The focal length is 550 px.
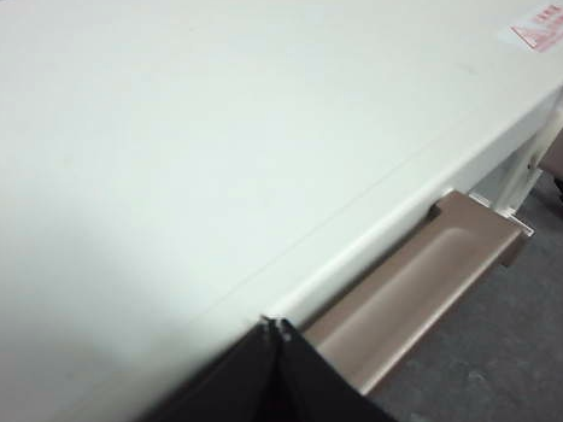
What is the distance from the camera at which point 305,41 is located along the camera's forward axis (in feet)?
0.73

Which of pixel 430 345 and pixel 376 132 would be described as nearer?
pixel 376 132

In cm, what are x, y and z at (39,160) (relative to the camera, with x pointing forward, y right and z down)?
(16.4, -7.3, -1.5)

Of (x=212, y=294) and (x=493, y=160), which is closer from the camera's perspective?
(x=212, y=294)

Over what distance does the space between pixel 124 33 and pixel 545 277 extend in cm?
35.4

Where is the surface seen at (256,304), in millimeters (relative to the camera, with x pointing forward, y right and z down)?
(136, -6, 23)

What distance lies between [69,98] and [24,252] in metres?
0.07

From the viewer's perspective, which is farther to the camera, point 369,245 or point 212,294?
point 369,245

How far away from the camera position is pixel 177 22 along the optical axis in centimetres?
22.5

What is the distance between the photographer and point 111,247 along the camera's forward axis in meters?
0.14

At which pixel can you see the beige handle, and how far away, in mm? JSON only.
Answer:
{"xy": [411, 287], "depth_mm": 162}

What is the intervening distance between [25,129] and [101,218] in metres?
0.05

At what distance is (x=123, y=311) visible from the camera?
0.13 meters

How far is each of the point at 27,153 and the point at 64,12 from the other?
0.282 ft

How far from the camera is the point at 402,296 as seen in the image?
0.16m

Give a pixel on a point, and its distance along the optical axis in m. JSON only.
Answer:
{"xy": [276, 329], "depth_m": 0.121}

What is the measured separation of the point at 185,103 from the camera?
18.9 centimetres

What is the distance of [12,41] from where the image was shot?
0.21 meters

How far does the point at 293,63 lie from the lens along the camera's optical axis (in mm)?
212
